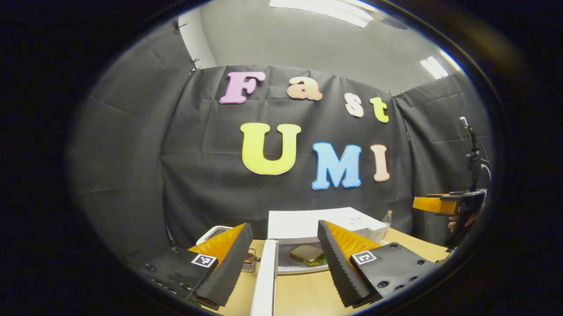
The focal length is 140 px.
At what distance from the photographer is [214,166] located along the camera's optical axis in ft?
2.410

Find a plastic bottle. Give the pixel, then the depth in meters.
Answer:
(387, 219), 0.579 meters

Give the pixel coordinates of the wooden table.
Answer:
(303,294)

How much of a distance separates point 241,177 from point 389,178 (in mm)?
1100

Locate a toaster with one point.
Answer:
(215,233)

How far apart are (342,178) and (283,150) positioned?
1.443ft

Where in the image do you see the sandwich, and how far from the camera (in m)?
(306, 253), 0.485 m

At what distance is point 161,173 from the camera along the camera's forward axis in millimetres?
634

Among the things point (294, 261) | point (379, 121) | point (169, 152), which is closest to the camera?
point (294, 261)

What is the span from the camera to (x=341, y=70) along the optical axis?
1.843 m

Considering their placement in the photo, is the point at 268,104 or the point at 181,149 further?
the point at 268,104

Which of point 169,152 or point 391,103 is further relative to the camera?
point 391,103

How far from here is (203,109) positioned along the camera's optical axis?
0.778 m

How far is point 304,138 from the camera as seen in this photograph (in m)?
0.862

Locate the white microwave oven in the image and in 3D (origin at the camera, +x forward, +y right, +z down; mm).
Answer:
(307,224), at (468, 98, 272)

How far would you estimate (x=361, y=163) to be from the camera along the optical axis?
88.0 centimetres

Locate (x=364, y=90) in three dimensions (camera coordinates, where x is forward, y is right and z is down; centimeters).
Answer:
(99.1, 77.7, -74.4)

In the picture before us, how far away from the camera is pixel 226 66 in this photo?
857 millimetres

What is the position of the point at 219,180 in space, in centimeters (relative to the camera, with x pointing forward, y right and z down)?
(73.0, -34.6, 12.6)

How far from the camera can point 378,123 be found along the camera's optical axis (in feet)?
3.197

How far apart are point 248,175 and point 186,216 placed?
0.521 metres

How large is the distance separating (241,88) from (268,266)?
3.617 feet

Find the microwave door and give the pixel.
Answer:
[265,276]
